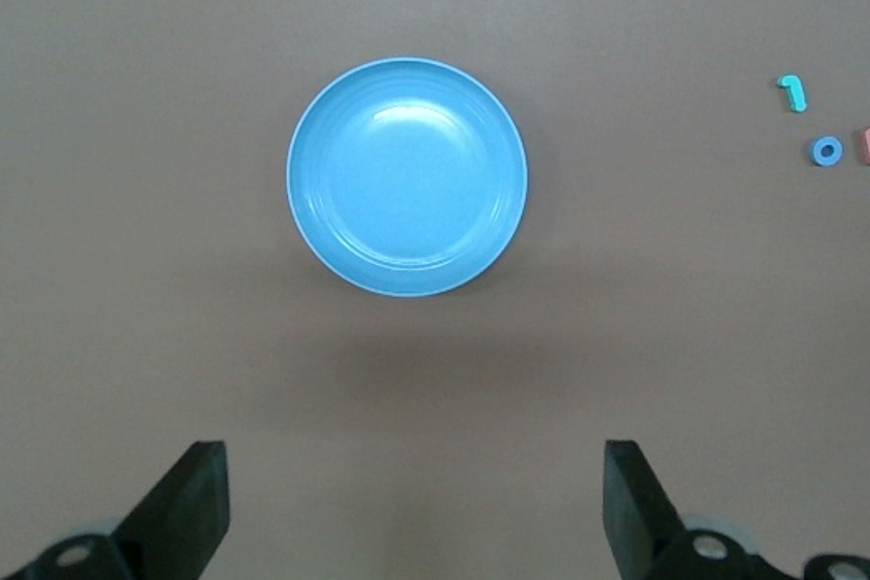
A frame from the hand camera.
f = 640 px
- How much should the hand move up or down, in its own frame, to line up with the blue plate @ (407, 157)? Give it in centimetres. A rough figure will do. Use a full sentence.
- In the gripper's frame, the vertical correction needed to align with the blue plate @ (407, 157) is 8 centimetres up.
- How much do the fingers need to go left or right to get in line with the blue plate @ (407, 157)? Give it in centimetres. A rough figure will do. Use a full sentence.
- The left-right offset of the blue plate @ (407, 157) with respect to the end effector is 3 centimetres left.
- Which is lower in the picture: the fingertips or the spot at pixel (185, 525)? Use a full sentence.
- The spot at pixel (185, 525) is lower in the picture.
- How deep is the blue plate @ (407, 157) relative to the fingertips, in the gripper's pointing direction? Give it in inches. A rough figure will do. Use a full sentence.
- In the pointing direction, the distance still to close between the jaws and the blue plate @ (407, 157) is 15 inches.
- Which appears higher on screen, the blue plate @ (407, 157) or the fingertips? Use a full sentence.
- In the picture, the blue plate @ (407, 157) appears higher than the fingertips.
